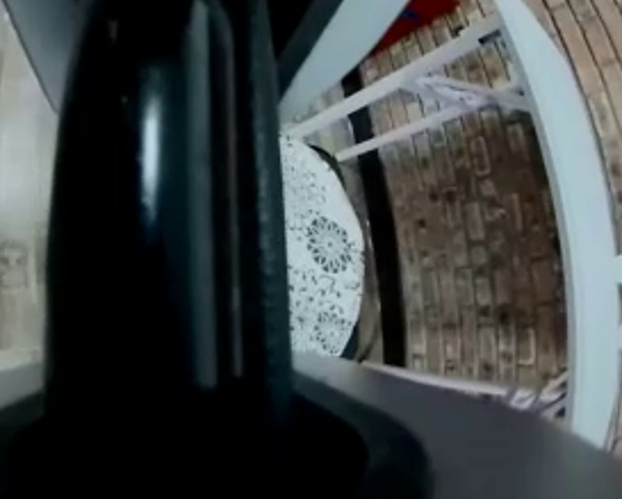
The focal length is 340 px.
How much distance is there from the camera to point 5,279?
0.540m

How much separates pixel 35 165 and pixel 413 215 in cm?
113.2

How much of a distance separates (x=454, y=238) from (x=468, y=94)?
0.458 meters

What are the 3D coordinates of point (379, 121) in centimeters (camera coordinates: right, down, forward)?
(26.2, -44.4, 122.6)

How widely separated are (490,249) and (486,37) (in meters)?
0.670

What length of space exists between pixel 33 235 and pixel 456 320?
1206 millimetres

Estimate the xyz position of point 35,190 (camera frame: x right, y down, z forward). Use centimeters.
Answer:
(-58.8, -10.7, 57.6)

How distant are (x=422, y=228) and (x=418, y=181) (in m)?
0.155

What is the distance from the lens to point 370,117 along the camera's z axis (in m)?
1.247

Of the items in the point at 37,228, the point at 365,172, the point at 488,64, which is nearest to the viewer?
the point at 37,228

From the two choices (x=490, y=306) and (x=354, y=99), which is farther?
(x=490, y=306)

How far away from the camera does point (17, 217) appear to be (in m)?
0.552

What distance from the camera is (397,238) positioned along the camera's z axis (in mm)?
1259

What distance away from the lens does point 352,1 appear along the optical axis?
7.2 centimetres

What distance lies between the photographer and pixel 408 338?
1.272m

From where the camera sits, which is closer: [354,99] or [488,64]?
[354,99]

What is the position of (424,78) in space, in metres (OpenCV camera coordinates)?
(0.244, -0.324, 0.655)

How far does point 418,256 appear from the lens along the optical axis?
3.983ft

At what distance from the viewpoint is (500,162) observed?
3.205 feet

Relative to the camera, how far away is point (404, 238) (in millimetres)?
1241

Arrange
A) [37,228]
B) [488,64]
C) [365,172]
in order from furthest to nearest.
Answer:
[365,172] → [488,64] → [37,228]

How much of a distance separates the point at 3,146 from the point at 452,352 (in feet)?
4.547
